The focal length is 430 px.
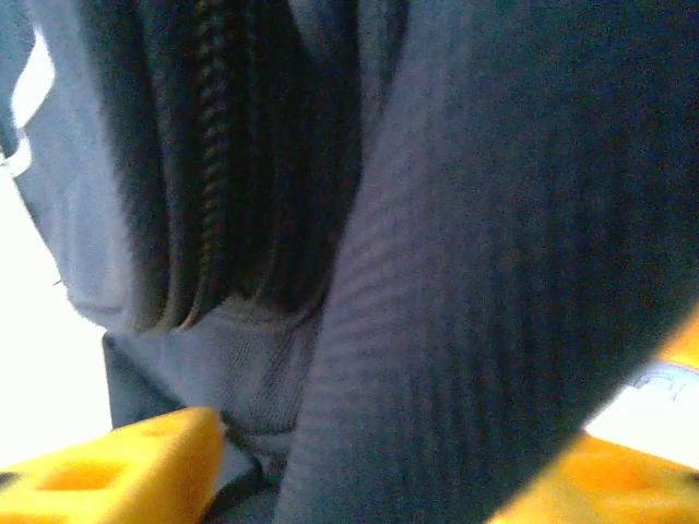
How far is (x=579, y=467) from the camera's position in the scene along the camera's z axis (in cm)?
7.1

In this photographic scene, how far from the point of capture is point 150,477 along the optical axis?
2.50 inches

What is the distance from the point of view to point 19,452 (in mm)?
508

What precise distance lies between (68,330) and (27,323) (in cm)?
4.6

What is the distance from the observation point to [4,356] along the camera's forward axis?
530 mm

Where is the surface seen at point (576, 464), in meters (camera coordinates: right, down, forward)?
(0.038, 0.034, 0.071)

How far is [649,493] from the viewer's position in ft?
0.20

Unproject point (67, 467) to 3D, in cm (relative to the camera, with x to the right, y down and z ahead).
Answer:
(-4.5, 3.3, 6.7)

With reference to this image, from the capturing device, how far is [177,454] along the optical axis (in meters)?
0.07

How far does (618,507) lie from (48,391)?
0.66 meters

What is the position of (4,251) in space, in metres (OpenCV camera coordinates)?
(-0.464, -0.013, 0.565)

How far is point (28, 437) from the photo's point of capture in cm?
51.8

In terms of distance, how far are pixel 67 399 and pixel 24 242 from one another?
222 millimetres

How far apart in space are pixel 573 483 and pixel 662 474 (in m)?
0.01

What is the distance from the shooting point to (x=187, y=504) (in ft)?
0.25

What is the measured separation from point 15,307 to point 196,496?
627 millimetres

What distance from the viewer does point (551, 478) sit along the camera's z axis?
0.06 meters
